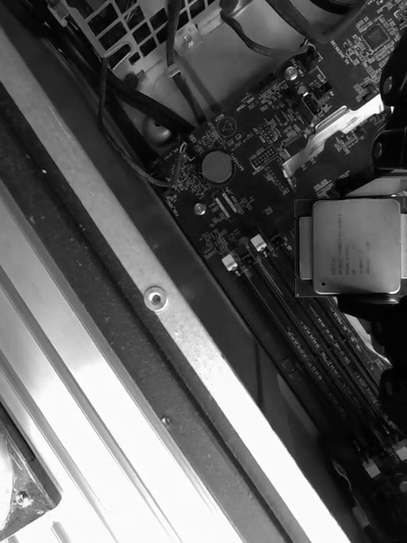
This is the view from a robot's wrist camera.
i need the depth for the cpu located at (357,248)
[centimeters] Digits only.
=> 14.8
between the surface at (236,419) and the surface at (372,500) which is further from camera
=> surface at (372,500)
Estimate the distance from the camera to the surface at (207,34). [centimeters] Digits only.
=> 22.6
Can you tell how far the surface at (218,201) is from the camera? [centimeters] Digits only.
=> 21.6
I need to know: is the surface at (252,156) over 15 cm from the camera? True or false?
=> True.
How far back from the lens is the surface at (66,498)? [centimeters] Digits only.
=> 26.3
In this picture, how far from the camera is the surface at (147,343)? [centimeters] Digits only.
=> 6.8
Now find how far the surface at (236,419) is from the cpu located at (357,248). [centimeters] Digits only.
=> 10.8
